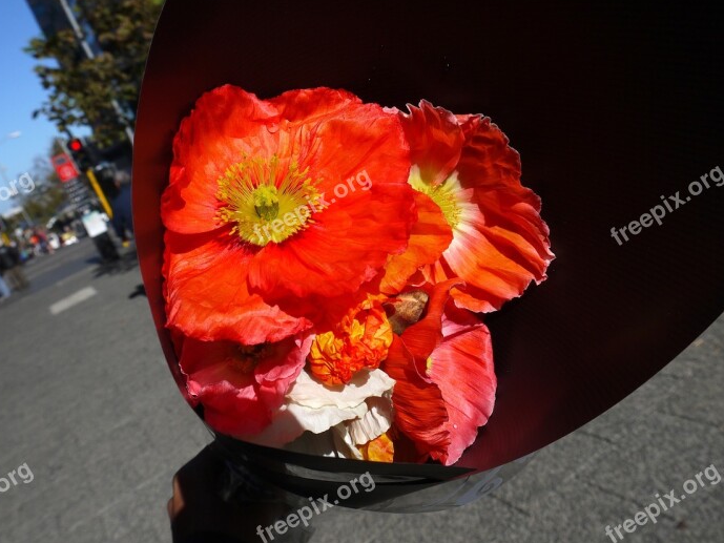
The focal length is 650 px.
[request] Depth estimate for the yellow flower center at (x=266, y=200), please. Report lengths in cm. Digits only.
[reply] 24.0
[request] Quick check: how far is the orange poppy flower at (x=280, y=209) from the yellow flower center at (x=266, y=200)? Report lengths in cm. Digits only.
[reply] 0.7
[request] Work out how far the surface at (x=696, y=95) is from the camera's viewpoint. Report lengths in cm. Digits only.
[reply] 24.8
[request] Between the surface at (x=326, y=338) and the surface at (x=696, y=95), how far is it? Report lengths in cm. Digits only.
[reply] 16.8
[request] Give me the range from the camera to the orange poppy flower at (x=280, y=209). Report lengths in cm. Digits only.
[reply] 24.3
